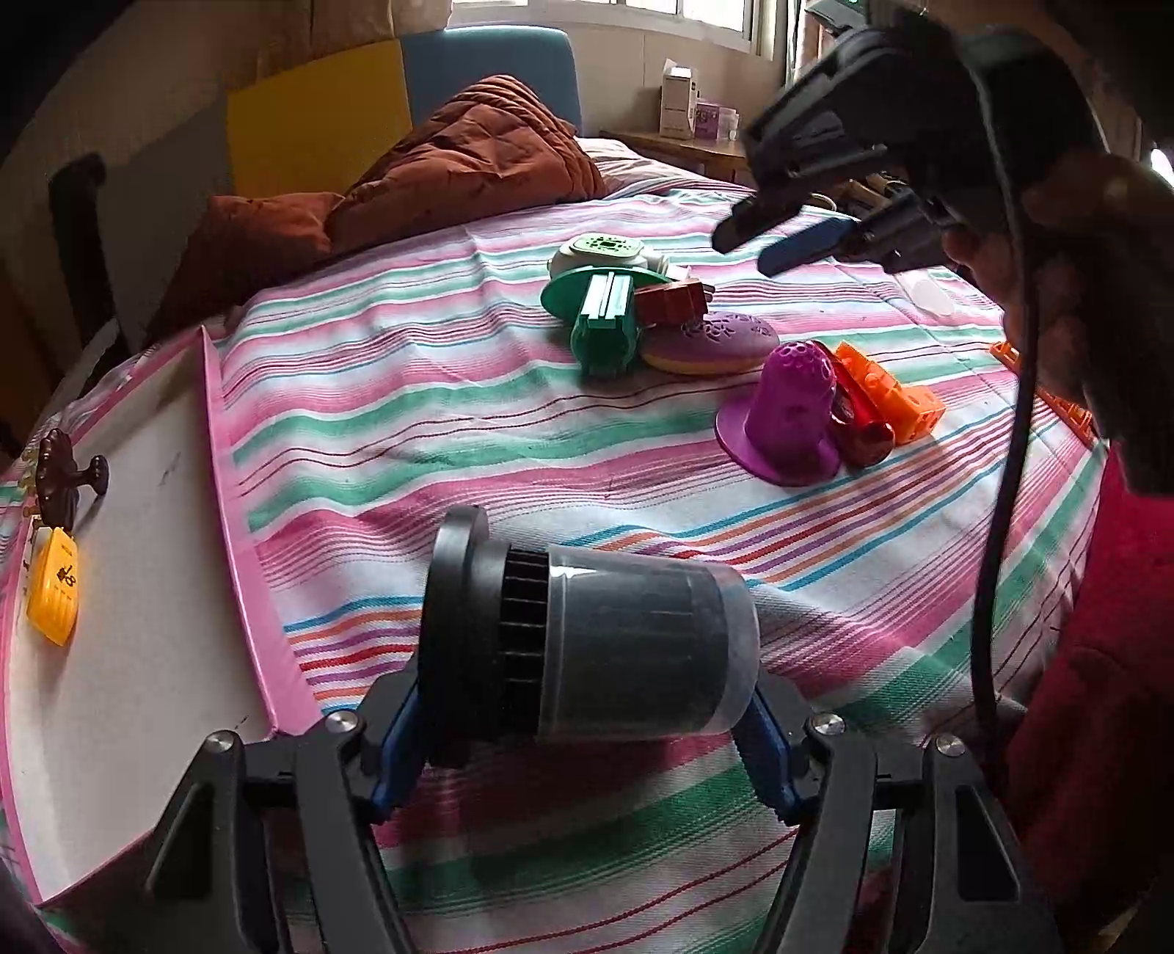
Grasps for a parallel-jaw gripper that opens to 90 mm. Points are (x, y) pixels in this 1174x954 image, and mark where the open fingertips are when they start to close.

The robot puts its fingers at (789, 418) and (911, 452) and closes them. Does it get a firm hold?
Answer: No

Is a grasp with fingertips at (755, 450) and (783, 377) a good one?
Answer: Yes

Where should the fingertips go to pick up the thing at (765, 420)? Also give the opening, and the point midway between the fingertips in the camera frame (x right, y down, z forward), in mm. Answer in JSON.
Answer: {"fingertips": [[712, 393], [857, 438]], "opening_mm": 65, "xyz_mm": [83, -39, 166]}

